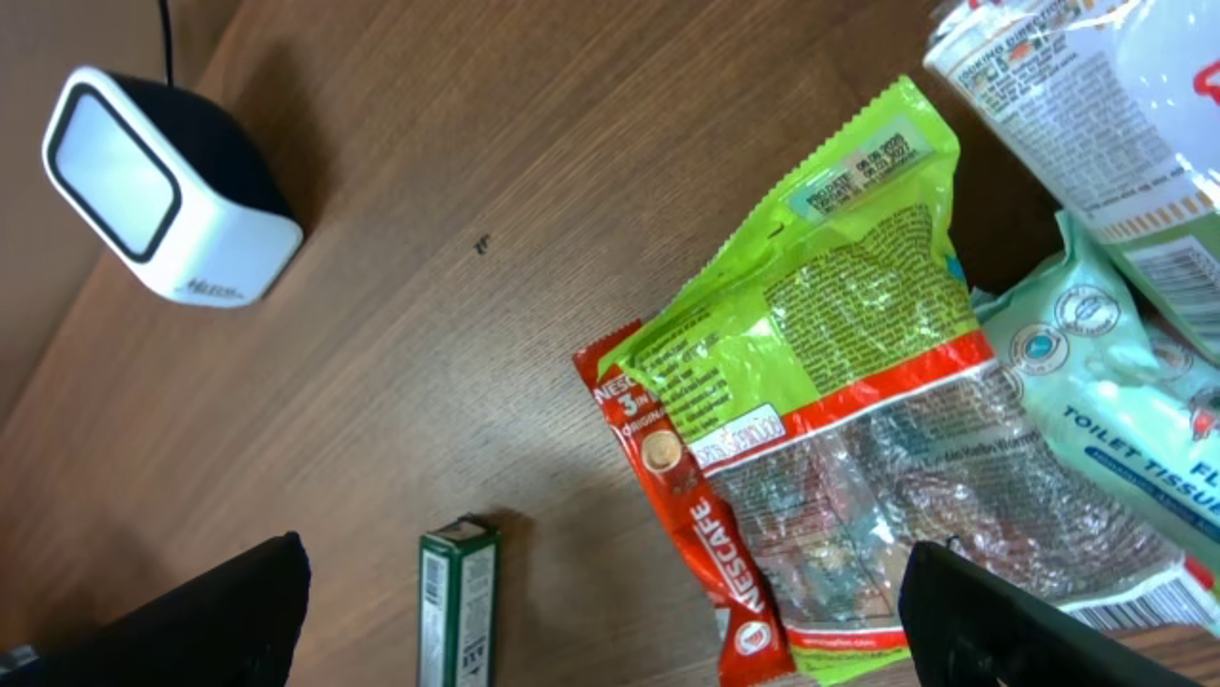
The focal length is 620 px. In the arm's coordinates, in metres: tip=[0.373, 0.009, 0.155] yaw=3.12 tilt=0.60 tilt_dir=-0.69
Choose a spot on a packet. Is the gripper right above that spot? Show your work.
Packet: at (814, 361)
Where the gripper would land: (786, 425)
Error right in the picture ~ 0.010 m
Error up in the picture ~ 0.022 m
Picture right, in the arm's axes = (cos(yaw), sin(yaw)) = (cos(3.12), sin(3.12)) = (-1.000, 0.022)
Picture up, in the arm's axes = (-sin(yaw), cos(yaw)) = (-0.022, -1.000)
Move = error right * picture right + error up * picture up = 0.010 * (-1.000, 0.022) + 0.022 * (-0.022, -1.000) = (-0.010, -0.022) m
Target = tip + move = (0.373, 0.009) + (-0.010, -0.022) = (0.363, -0.013) m
Length of the move = sqrt((-0.010)**2 + (-0.022)**2) = 0.024 m
Lined up (within 0.02 m)? 0.024 >= 0.02, so no
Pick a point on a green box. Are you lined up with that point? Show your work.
Green box: at (460, 550)
Where the gripper would land: (786, 425)
Error right in the picture ~ -0.154 m
Error up in the picture ~ -0.078 m
Picture right, in the arm's axes = (cos(yaw), sin(yaw)) = (cos(3.12), sin(3.12)) = (-1.000, 0.022)
Picture up, in the arm's axes = (-sin(yaw), cos(yaw)) = (-0.022, -1.000)
Move = error right * picture right + error up * picture up = -0.154 * (-1.000, 0.022) + (-0.078) * (-0.022, -1.000) = (0.156, 0.075) m
Target = tip + move = (0.373, 0.009) + (0.156, 0.075) = (0.529, 0.084) m
Length of the move = sqrt(0.156**2 + 0.075**2) = 0.173 m
Lined up (within 0.02 m)? 0.173 >= 0.02, so no
